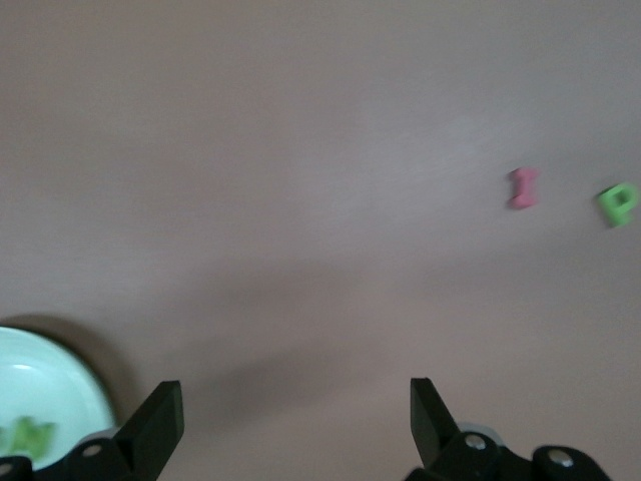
how far do I still have to push forward to be even with the green plate at [54, 403]
approx. 15.7 centimetres
how much do we shift the wrist sideways to center the fingers on the green plate at [54, 403]
21.8 centimetres to the left
